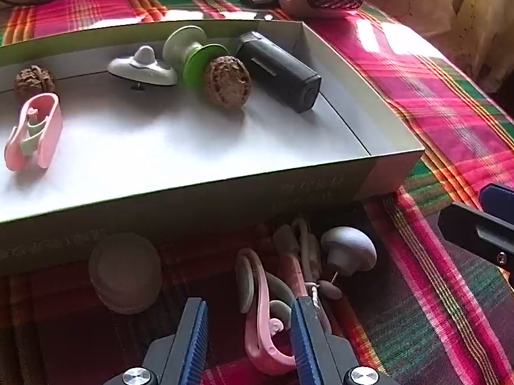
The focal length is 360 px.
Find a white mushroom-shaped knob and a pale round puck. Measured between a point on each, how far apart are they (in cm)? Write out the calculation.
White mushroom-shaped knob: pixel (349, 251), depth: about 14.3 cm
Pale round puck: pixel (123, 261), depth: about 12.4 cm
Offset in the image plane: about 8.7 cm
Depth offset = 14.3 - 12.4 = 1.9 cm
Total distance = sqrt(offset in the image plane^2 + depth offset^2) = sqrt(8.7^2 + 1.9^2) = 8.9 cm
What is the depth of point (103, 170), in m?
0.168
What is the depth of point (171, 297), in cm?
13.9
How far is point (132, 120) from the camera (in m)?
0.193
